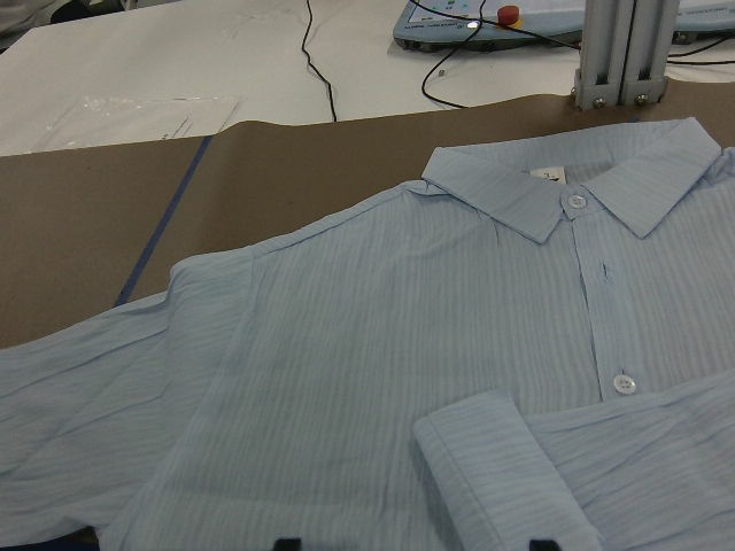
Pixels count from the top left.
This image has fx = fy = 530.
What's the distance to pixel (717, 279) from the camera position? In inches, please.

13 inches

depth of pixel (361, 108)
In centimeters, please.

74 centimeters

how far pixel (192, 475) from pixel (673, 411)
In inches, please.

11 inches

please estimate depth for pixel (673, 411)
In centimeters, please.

28 centimeters

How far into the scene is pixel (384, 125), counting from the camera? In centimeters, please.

51 centimeters

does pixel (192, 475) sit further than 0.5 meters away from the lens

no

